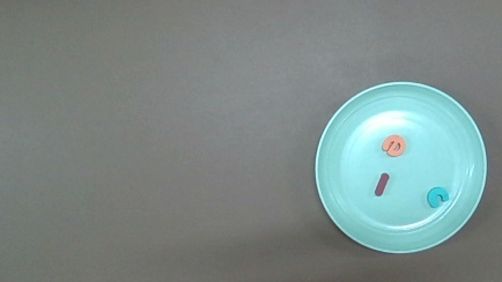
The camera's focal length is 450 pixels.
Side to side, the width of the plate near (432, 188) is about 19.6 cm.
